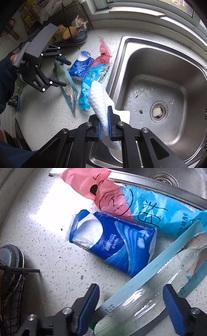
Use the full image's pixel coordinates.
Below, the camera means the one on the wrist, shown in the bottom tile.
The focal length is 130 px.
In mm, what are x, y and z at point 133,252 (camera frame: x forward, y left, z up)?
(124, -30, 0)

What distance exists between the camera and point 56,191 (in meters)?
0.23

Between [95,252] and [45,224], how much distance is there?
0.13 meters

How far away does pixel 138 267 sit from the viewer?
0.12m

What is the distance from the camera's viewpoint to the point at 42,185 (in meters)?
0.24

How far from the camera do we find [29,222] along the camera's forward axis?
0.22 meters

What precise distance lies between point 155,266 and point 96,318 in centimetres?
6.9

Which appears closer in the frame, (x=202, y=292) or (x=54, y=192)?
(x=202, y=292)

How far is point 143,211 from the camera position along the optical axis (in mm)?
136

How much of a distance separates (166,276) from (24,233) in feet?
0.82

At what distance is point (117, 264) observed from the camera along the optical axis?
129 mm

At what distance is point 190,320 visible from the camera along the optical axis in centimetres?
5.3

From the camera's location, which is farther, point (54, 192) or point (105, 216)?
point (54, 192)

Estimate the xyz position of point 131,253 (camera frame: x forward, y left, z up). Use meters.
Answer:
(0.125, -0.027, -0.001)

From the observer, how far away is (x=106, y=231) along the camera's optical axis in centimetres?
13.5

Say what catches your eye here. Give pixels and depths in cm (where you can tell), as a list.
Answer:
- speckled countertop [49, 221]: 20.8 cm
- pink-and-blue plastic bag [128, 200]: 14.2 cm
- clear blister pack [149, 296]
- blue tissue packet [113, 246]: 13.0 cm

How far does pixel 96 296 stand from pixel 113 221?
8.0cm
